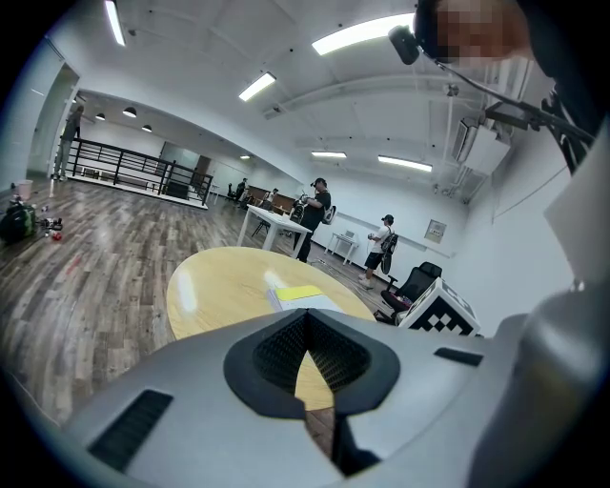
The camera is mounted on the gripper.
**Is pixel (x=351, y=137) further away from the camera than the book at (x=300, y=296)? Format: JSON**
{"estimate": true}

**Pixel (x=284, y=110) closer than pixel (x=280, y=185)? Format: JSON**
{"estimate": true}

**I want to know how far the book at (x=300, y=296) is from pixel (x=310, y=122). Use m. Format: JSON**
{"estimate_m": 4.63}

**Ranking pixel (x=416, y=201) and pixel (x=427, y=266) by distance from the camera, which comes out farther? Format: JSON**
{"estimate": "pixel (x=416, y=201)"}

